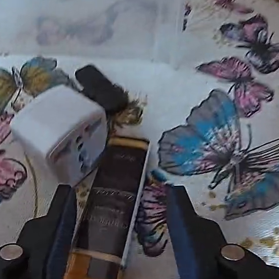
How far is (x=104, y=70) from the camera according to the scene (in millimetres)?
205

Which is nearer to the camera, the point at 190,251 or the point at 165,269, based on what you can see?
the point at 190,251

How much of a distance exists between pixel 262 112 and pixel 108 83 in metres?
0.099

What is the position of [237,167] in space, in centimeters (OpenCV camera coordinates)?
(5.2, 1.5, 15.4)

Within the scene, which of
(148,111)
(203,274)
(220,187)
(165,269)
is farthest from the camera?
(148,111)

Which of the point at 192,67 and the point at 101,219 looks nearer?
the point at 101,219

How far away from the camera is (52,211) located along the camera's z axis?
98 mm

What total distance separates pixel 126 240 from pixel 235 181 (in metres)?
0.064

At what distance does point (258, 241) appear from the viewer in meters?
0.112

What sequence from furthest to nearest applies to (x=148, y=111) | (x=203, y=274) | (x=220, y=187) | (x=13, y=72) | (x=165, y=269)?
(x=13, y=72) → (x=148, y=111) → (x=220, y=187) → (x=165, y=269) → (x=203, y=274)

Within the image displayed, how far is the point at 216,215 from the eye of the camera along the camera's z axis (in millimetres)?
135

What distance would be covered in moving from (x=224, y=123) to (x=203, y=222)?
89 mm

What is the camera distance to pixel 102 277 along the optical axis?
0.111m

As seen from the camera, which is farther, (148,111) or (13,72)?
(13,72)

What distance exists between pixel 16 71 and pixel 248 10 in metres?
0.218

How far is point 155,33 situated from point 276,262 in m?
0.154

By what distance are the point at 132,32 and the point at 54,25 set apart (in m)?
0.055

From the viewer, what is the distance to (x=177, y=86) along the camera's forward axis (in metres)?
0.195

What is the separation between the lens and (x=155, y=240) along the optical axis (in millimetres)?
130

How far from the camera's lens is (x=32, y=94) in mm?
189

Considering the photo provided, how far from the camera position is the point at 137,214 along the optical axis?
13.8 cm

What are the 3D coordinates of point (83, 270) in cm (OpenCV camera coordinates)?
(-2.2, 5.3, 11.3)

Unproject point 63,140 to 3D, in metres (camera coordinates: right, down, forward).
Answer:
(-0.031, 0.000, 0.123)
